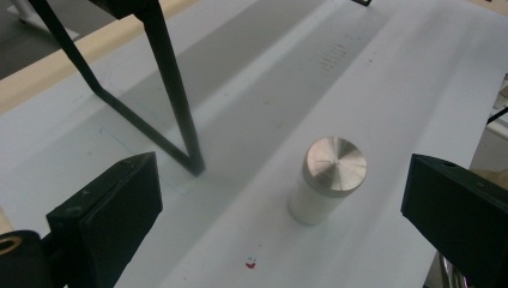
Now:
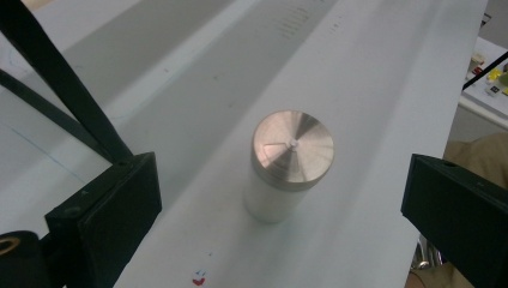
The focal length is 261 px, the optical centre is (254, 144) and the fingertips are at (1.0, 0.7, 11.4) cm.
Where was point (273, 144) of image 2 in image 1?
[321, 161]
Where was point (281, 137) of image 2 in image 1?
[327, 157]
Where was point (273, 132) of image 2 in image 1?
[322, 152]
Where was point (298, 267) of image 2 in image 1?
[331, 263]
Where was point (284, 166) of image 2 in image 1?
[328, 177]
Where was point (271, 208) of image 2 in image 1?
[311, 209]
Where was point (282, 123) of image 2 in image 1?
[329, 146]
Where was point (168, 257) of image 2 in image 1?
[226, 244]
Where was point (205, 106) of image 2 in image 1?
[258, 125]
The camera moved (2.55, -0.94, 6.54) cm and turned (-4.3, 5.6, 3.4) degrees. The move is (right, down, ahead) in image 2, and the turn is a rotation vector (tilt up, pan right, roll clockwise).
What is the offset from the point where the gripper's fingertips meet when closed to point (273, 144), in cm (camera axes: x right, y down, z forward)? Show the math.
Match in image 1: (321, 161)
Lens distortion: small
With the camera's turn undone = (321, 161) rotated by (4.3, -5.6, -3.4) degrees = (295, 138)
Parallax in x = 295 - 273 = 22 px
Pixels from centre = 295 - 254 = 41 px
Depth = (focal length × move right - pixels from centre × move ahead) / parallax = (261 × 2.55 - 41 × 6.54) / 22 = (665.55 - 268.14) / 22 = 397.41 / 22 = 18.1 cm
Right of the camera = (x - centre x) × depth / focal length = (273 - 254) × 18.1 / 261 = 1.3 cm
Down from the camera = (y - centre y) × depth / focal length = (144 - 144) × 18.1 / 261 = 0.0 cm
Offset = (right, down, depth) - fingertips = (1.3, 0.0, 18.1) - (1.0, 0.7, 11.4) = (0.3, -0.7, 6.7) cm
Between the fingers? no
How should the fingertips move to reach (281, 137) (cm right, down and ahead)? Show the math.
Match in image 1: (327, 157)
Lens distortion: small
With the camera's turn undone = (327, 157) rotated by (4.3, -5.6, -3.4) degrees = (300, 134)
Parallax in x = 300 - 281 = 19 px
Pixels from centre = 300 - 254 = 46 px
Depth = (focal length × move right - pixels from centre × move ahead) / parallax = (261 × 2.55 - 46 × 6.54) / 19 = (665.55 - 300.84) / 19 = 364.71 / 19 = 19.2 cm
Right of the camera = (x - centre x) × depth / focal length = (281 - 254) × 19.2 / 261 = 2.0 cm
Down from the camera = (y - centre y) × depth / focal length = (137 - 144) × 19.2 / 261 = -0.5 cm
Offset = (right, down, depth) - fingertips = (2.0, -0.5, 19.2) - (1.0, 0.7, 11.4) = (1.0, -1.2, 7.8) cm
Between the fingers? no
